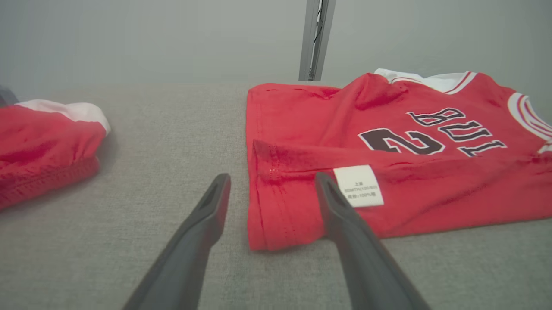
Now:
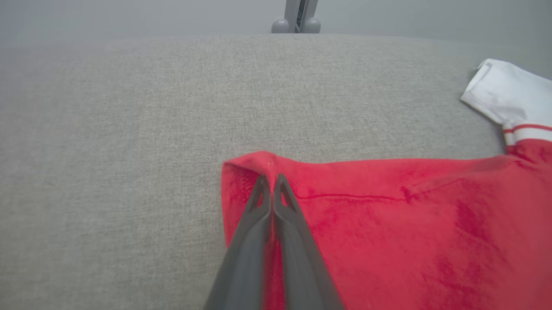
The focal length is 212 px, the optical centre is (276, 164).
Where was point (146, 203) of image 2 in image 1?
[201, 130]
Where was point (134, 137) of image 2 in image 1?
[198, 109]
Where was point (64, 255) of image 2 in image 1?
[158, 143]
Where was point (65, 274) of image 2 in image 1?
[157, 149]
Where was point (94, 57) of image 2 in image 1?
[180, 83]
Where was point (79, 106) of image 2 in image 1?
[171, 99]
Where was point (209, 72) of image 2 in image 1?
[242, 89]
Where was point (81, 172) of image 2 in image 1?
[170, 119]
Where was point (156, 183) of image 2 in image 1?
[207, 124]
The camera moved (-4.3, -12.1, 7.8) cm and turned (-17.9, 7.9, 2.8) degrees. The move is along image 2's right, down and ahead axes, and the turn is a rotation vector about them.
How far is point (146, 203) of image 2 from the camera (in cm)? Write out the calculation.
In image 1: (201, 130)
Lens distortion: small
Corrected for the turn = (201, 130) rotated by (17.9, -7.9, -2.8) degrees = (152, 56)
Shift in y = 56 − 203 = -147 px
Pixels from centre = 56 − 164 = -108 px
Depth = (focal length × move down − pixels from centre × move ahead) ÷ shift = (212 × (-12.1) − (-108) × 7.8) ÷ (-147) = (-2565.2 − (-842.4)) ÷ (-147) = -1722.8 ÷ (-147) = 11.7 cm
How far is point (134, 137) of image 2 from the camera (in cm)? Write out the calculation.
In image 1: (198, 109)
Lens distortion: small
Corrected for the turn = (198, 109) rotated by (17.9, -7.9, -2.8) degrees = (142, 28)
Shift in y = 28 − 137 = -109 px
Pixels from centre = 28 − 164 = -136 px
Depth = (focal length × move down − pixels from centre × move ahead) ÷ shift = (212 × (-12.1) − (-136) × 7.8) ÷ (-109) = (-2565.2 − (-1060.8)) ÷ (-109) = -1504.4 ÷ (-109) = 13.8 cm
